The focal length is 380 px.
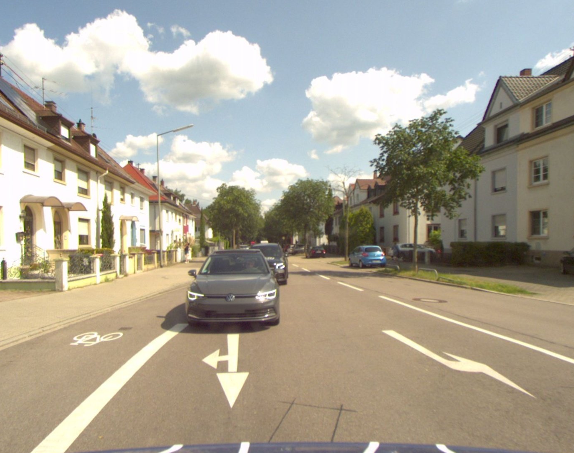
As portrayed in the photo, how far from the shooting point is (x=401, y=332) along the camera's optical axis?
285 inches

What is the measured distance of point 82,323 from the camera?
25.5ft

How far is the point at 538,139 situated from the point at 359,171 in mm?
10898

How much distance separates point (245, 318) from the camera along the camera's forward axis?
6.29 meters

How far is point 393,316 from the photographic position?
29.3 ft

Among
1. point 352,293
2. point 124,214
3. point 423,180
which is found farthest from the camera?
point 124,214

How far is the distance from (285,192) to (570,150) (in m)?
36.4

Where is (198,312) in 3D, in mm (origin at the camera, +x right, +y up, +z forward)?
(-1555, -1491, 6346)

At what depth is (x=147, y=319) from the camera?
849 cm

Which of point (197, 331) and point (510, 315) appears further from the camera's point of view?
point (510, 315)

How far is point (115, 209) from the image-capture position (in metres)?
26.3

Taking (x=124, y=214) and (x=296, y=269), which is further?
(x=124, y=214)

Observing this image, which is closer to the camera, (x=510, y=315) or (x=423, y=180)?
(x=510, y=315)

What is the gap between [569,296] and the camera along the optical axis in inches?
512

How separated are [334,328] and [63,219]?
670 inches

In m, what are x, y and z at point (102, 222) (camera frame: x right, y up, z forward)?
(-11.68, 0.21, 22.73)

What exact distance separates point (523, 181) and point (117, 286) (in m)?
23.7

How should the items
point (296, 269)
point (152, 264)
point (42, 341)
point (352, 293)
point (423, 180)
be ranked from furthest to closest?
1. point (296, 269)
2. point (152, 264)
3. point (423, 180)
4. point (352, 293)
5. point (42, 341)

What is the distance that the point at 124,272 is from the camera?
16.4 m

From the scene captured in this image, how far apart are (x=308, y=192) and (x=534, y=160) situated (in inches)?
1142

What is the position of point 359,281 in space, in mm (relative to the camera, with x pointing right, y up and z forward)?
(3135, -2551, 17633)

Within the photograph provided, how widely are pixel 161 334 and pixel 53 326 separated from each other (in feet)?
8.23

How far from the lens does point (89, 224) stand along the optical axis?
21871 millimetres
